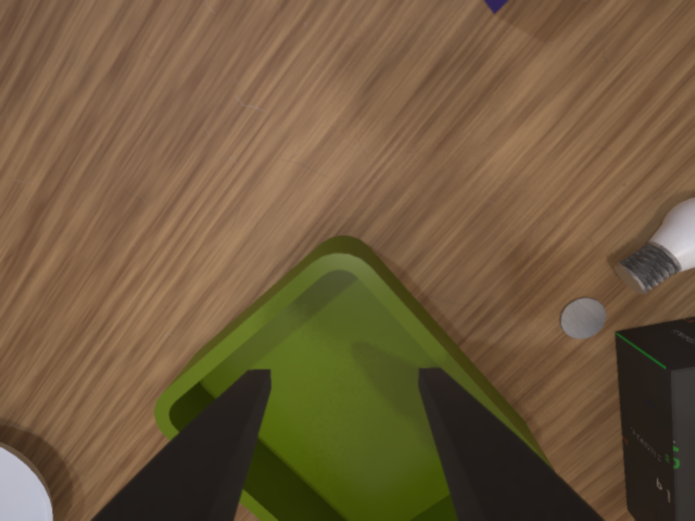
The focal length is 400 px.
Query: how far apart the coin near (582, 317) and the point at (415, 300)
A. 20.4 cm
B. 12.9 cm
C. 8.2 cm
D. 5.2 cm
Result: C. 8.2 cm
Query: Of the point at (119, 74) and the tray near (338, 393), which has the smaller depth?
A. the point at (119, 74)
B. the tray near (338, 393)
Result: A. the point at (119, 74)
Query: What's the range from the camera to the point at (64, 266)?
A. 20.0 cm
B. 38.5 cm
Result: A. 20.0 cm
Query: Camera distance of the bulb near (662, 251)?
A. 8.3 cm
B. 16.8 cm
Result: B. 16.8 cm
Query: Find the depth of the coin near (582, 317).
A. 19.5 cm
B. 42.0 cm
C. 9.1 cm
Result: A. 19.5 cm
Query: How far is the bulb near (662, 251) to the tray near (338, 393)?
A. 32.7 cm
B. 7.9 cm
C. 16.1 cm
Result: C. 16.1 cm
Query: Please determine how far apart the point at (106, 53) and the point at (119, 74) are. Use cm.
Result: 0.9 cm.
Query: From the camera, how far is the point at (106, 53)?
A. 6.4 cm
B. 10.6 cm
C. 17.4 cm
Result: C. 17.4 cm
